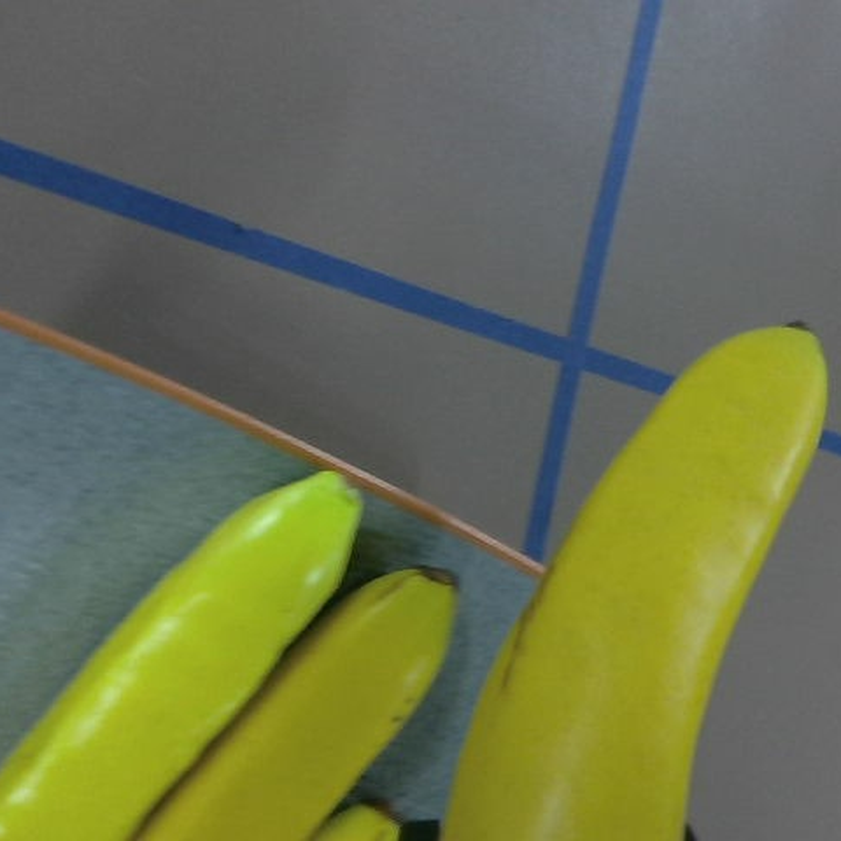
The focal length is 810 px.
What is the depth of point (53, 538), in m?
0.202
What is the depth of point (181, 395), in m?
0.202
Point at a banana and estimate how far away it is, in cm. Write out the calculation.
Location: (589, 710)
Edge pixels: (555, 559), (735, 622)
Span in pixels = √((735 − 555)² + (622 − 559)²) = 191 px
True span ≈ 3.1 cm
Distance from the camera = focal length × true span ÷ span in pixels = 810 × 3.1 ÷ 191 = 13.1 cm
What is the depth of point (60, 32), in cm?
23.8
